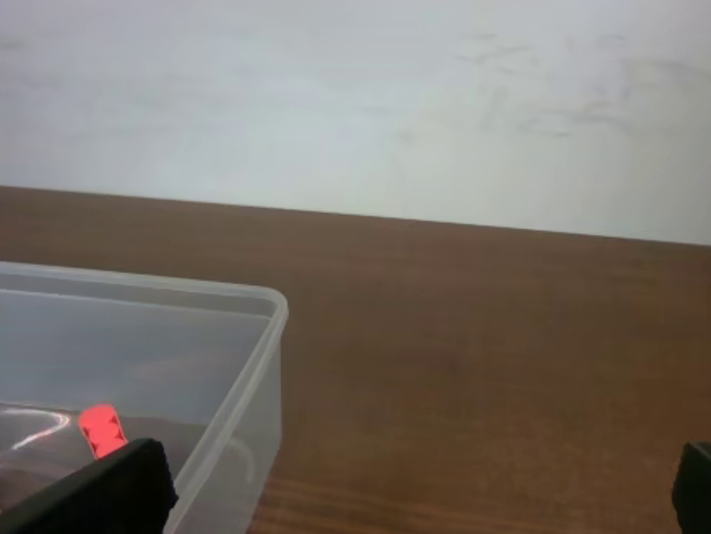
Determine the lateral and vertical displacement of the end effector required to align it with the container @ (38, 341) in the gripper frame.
22.8 cm left, 9.6 cm down.
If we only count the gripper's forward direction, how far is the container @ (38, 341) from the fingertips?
Around 19.3 cm.
